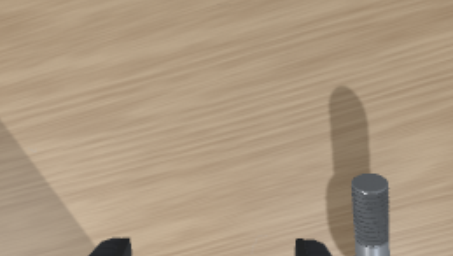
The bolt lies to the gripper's right.
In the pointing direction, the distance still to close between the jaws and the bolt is 3.1 centimetres.
